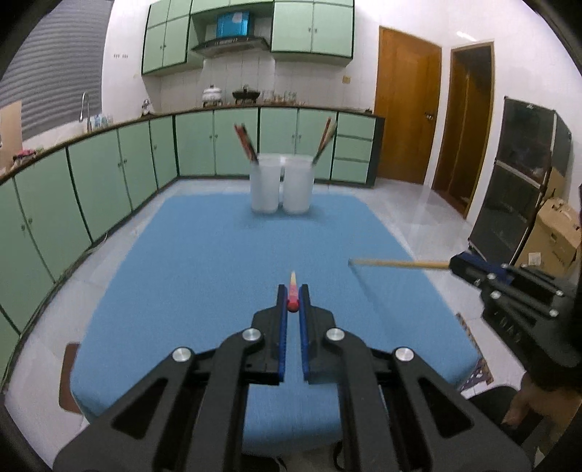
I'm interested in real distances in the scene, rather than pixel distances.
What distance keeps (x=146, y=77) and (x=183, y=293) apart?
2.940 metres

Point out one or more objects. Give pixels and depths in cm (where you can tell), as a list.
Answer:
- red-patterned chopstick [293, 291]
- blue table mat [204, 254]: 38.0 cm

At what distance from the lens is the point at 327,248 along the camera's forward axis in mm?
419

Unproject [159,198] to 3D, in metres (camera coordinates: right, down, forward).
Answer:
(-1.250, -0.379, 1.819)

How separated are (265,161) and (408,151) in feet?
8.684

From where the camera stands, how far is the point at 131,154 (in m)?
1.367

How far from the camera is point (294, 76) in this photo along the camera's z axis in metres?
2.052

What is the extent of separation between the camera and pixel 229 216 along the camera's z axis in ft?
1.649

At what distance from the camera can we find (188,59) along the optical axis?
1.617 m

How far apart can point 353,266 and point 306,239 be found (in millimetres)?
111

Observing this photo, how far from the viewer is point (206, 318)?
0.268 m

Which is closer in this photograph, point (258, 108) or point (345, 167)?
point (258, 108)

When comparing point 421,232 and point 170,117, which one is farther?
point 170,117

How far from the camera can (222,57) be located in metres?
1.916

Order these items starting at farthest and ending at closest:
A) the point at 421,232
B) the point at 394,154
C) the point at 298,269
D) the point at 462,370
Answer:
1. the point at 394,154
2. the point at 421,232
3. the point at 298,269
4. the point at 462,370

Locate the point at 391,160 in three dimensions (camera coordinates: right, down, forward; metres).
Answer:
(1.257, -0.990, 2.535)

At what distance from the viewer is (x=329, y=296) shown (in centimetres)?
31.7

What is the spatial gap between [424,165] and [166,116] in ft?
10.318
